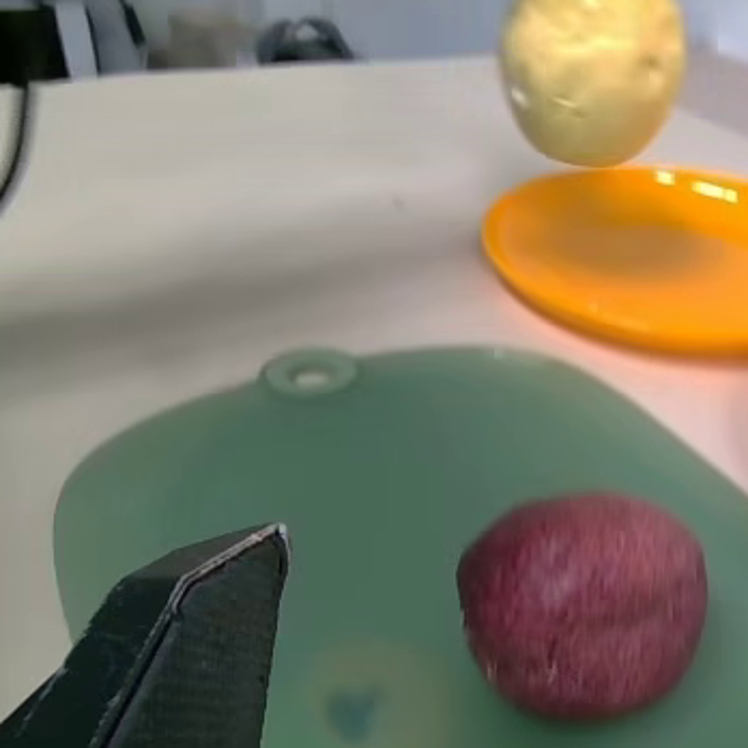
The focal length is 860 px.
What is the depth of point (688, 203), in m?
0.495
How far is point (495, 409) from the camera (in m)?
0.330
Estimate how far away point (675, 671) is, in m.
0.207
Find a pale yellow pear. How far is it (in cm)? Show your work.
Location: (594, 69)
Endpoints: (501, 74), (684, 74)
Apparent span = 684 − 501 = 183 px
True span ≈ 7.1 cm
Distance = focal length × true span / apparent span = 860 × 7.1 / 183 = 33.4 cm
